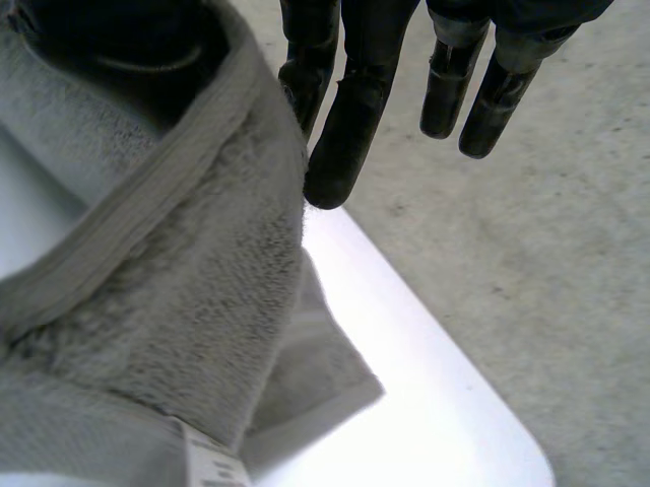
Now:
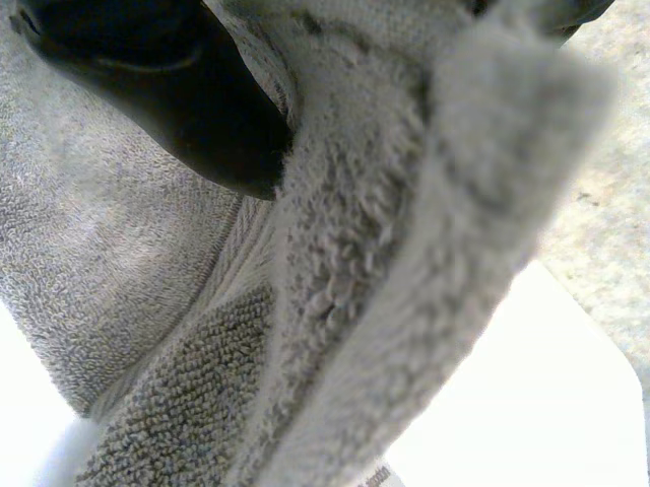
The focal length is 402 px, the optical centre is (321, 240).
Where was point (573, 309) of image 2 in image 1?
[492, 396]
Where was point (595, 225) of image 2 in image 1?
[508, 317]
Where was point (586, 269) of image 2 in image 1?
[502, 357]
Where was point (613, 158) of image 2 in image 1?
[518, 259]
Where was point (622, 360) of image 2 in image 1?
[536, 448]
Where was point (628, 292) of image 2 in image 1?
[538, 380]
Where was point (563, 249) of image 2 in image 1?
[481, 337]
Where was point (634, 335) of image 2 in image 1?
[545, 422]
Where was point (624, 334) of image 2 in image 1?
[537, 421]
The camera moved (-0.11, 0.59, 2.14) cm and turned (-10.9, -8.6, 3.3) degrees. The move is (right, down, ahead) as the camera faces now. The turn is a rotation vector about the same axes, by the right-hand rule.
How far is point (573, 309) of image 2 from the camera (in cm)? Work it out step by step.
Match in image 1: (492, 396)
Lens distortion: small
Without the rotation = (492, 396) rotated by (10.9, 8.6, -3.3) degrees = (564, 310)
Disparity in x = 564 - 573 = -9 px, too small to triangulate
Depth ~ 57.0 cm
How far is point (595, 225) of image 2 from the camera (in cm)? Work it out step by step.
Match in image 1: (508, 317)
Lens distortion: small
Without the rotation = (508, 317) rotated by (10.9, 8.6, -3.3) degrees = (586, 229)
Disparity in x = 586 - 595 = -9 px, too small to triangulate
Depth ~ 54.9 cm
